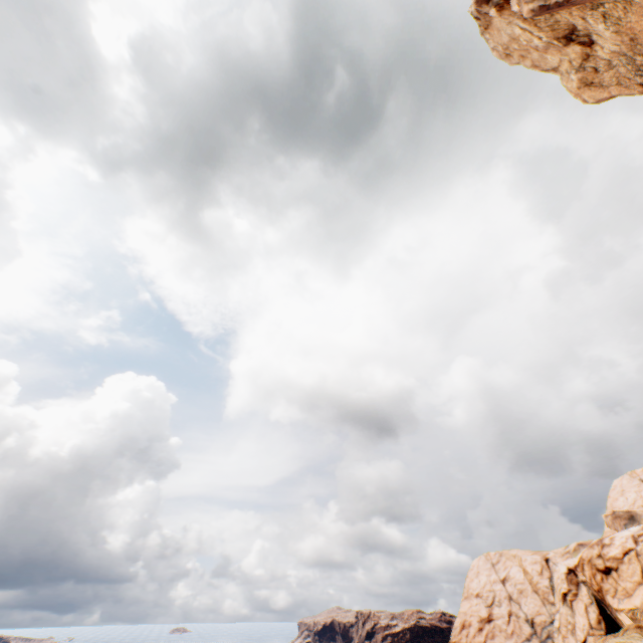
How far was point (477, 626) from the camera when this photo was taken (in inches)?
2869

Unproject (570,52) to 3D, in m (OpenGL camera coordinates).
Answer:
(11.95, 12.91, -15.45)

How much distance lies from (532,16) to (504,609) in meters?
103

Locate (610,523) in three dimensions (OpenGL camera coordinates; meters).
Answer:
(59.97, -42.03, -66.75)

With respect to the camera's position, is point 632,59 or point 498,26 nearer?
point 632,59

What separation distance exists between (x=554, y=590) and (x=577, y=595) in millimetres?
15048

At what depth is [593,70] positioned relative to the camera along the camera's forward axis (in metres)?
15.5

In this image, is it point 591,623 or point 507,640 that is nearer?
point 591,623

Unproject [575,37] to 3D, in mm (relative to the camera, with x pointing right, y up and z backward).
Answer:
(11423, 12780, -14477)

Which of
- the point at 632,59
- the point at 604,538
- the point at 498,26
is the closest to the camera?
the point at 632,59

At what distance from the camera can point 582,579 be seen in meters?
55.8

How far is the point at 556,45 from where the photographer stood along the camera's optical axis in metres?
15.5

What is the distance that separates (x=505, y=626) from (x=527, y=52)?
100 m

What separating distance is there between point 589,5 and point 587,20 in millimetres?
784

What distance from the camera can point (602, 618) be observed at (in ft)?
161

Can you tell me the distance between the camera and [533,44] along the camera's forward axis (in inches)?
650

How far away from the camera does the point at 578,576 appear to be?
56.4 meters

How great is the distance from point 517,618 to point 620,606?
33169 mm

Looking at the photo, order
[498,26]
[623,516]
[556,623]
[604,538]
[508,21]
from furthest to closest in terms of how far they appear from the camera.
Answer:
[623,516] → [556,623] → [604,538] → [498,26] → [508,21]

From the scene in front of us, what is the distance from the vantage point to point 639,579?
45406 millimetres

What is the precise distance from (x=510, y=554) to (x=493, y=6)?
103835 millimetres

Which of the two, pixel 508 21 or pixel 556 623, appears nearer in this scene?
pixel 508 21

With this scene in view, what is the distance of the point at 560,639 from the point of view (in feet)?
175
